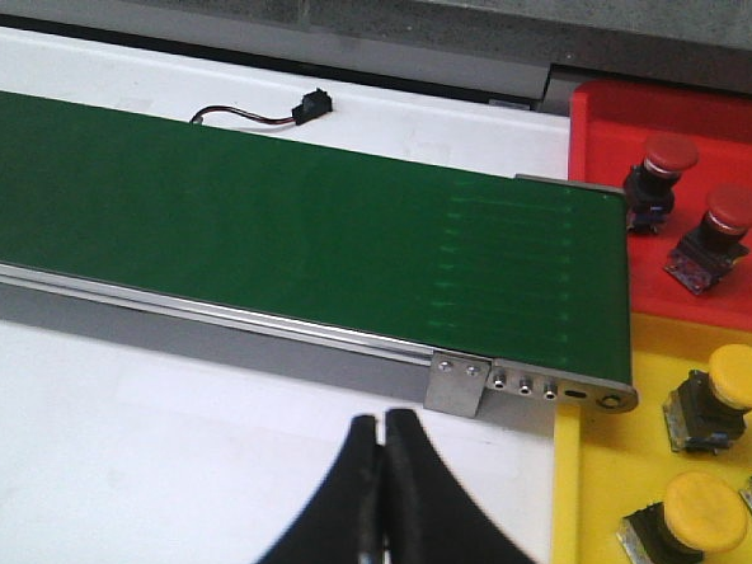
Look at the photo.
Turn the image upside down: which of the yellow button at (x=745, y=380) or the red button at (x=675, y=153) would now appear lower? Format: JSON
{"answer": "the red button"}
With scissors working down from the picture's top, which of the red button at (x=675, y=153) or the yellow button at (x=745, y=380) do they reach first? Format: JSON
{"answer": "the red button"}
Moving the yellow button at (x=745, y=380) which way, right or left, would make it more off-centre in the picture? Format: JSON
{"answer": "right"}
Would the red button at (x=675, y=153) be left of centre in a horizontally flipped copy of this image? Format: JSON
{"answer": "yes"}
